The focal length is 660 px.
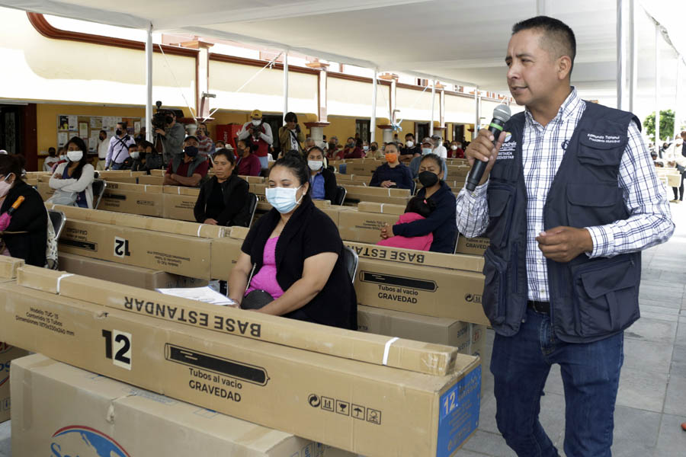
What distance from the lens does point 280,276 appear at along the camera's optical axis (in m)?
3.08

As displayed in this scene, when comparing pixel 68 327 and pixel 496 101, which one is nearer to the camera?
pixel 68 327

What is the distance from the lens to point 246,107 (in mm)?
21672

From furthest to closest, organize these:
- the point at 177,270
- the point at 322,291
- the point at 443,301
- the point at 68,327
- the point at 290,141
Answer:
the point at 290,141 > the point at 177,270 > the point at 443,301 > the point at 322,291 > the point at 68,327

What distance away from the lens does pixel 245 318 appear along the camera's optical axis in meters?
2.14

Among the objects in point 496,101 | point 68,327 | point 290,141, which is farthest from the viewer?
point 496,101

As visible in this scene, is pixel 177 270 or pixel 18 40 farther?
pixel 18 40

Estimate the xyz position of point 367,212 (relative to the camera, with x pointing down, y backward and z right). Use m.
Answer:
(-0.14, -5.71, 0.21)

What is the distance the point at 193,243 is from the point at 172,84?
16.0 meters

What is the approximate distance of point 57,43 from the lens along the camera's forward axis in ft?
53.2

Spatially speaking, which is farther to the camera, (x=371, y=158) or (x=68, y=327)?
(x=371, y=158)

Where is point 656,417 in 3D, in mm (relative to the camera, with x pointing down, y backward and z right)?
(1028, -3586, 1710)

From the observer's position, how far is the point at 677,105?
19078 mm

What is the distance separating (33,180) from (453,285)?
6.80 meters

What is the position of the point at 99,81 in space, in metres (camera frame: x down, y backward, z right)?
(-3.85, -17.19, -6.36)

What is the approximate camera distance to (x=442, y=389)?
171cm

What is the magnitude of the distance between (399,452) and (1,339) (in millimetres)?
1887

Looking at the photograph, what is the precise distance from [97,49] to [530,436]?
17315 millimetres

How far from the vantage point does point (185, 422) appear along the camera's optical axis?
2.01 metres

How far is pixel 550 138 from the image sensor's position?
203cm

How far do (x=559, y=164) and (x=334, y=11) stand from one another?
1018 centimetres

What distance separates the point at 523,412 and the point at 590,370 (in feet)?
1.06

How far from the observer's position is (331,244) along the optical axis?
3023mm
